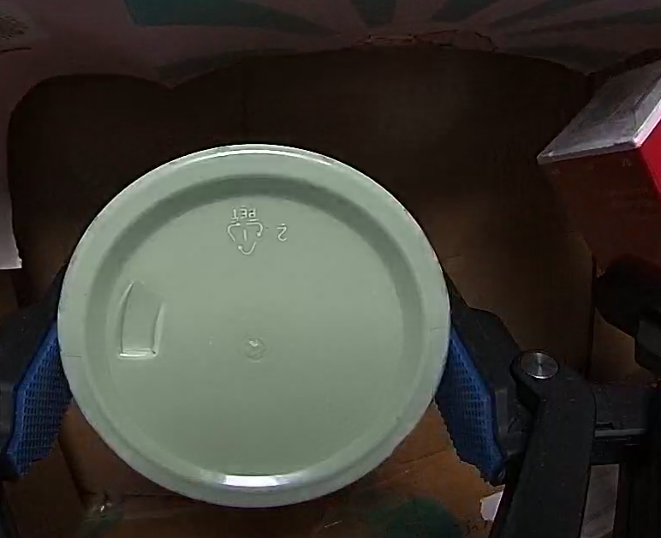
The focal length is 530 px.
Quick one: the pale green jar at (253, 325) nearer the lens than pixel (114, 510)? (Y/N)

Y

How far is the pale green jar at (253, 325) away from pixel (221, 190) (mm)?

23mm

Which is nearer to us in this shot, pixel (199, 241) or pixel (621, 44)?

pixel (199, 241)

Give me the range from the camera to pixel (221, 190). [mm]

82mm

